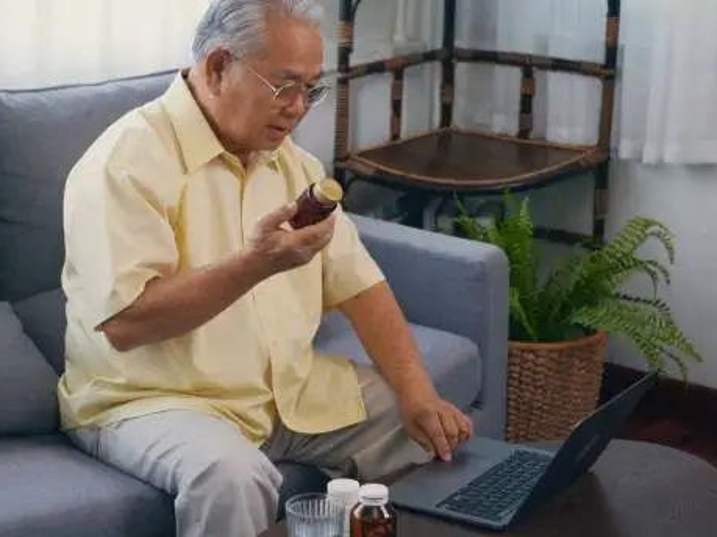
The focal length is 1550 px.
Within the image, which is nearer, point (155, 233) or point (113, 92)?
point (155, 233)

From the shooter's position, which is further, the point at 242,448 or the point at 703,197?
the point at 703,197

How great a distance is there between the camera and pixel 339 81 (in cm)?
352

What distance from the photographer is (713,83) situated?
136 inches

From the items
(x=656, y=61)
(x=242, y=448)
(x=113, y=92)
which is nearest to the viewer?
(x=242, y=448)

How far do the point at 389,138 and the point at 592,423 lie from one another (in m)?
1.85

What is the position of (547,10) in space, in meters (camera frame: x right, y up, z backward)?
(0.45, 0.62, -3.73)

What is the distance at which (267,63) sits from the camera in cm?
236

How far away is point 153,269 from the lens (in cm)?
229

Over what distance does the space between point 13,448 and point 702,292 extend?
1826 millimetres

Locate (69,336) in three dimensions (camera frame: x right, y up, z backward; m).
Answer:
(-0.46, -0.11, -2.45)

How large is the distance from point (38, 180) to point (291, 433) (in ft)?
2.06

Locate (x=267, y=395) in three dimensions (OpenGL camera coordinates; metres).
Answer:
(-0.14, -0.20, -2.46)

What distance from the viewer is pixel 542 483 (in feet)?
6.66

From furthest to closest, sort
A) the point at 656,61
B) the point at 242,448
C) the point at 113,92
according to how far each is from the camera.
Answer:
the point at 656,61 > the point at 113,92 > the point at 242,448

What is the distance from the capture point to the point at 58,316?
2.62 m

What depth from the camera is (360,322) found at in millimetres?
2598

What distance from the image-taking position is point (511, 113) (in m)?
3.85

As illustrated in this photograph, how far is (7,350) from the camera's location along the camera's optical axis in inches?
97.5

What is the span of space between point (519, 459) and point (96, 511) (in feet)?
2.02

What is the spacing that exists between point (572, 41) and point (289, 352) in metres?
1.51

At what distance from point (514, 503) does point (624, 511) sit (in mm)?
148
